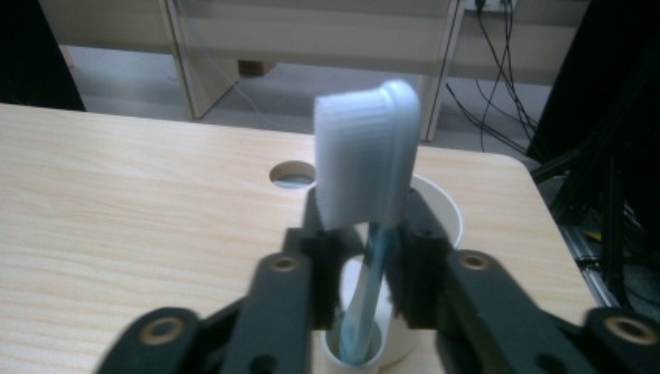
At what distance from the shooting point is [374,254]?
0.081m

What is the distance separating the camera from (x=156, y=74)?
2.159 meters

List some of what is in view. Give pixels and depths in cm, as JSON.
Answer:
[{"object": "toothbrush", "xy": [368, 164], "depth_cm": 6.8}]

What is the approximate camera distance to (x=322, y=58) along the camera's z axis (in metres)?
1.471

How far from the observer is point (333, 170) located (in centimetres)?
6.8

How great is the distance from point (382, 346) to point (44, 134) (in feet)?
1.582

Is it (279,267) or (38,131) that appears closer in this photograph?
(279,267)

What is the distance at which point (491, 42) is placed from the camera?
131.1cm

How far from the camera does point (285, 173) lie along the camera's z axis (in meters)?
0.355

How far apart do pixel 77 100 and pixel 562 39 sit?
1837mm

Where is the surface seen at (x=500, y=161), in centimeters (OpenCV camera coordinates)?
(19.6, -2.9, 38.6)

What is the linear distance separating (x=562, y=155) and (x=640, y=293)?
475mm

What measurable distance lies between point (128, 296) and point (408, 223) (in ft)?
0.773

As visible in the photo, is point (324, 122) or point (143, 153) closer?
point (324, 122)

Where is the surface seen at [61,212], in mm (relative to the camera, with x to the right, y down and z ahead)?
(-239, 23, 299)

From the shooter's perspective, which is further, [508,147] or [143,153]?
[508,147]

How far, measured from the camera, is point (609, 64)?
0.963 m

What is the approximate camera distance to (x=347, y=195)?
2.82 inches
